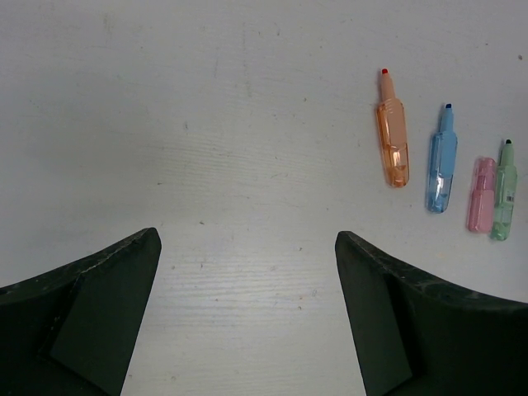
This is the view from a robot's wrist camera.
> Length of the orange stick @ (393, 139) (longest side)? I need it in millimeters. No need to be exact. Use a full sentence.
The longest visible dimension of the orange stick @ (393, 139) is 118 mm.
> Length of the blue stick @ (442, 161) (longest side)? I need it in millimeters. No need to be exact. Use a full sentence.
The longest visible dimension of the blue stick @ (442, 161) is 117 mm.
> How much jaw opening does the orange stick @ (393, 139) require? I need it in millimeters. No need to be exact. Use a full sentence.
The width across the orange stick @ (393, 139) works out to 27 mm.
> What's the as-the-crow-flies distance from the orange stick @ (393, 139) to the green stick @ (503, 194)? I need it in millimeters. No need to be exact. Use a full sentence.
The segment joining the orange stick @ (393, 139) and the green stick @ (503, 194) has a length of 165 mm.
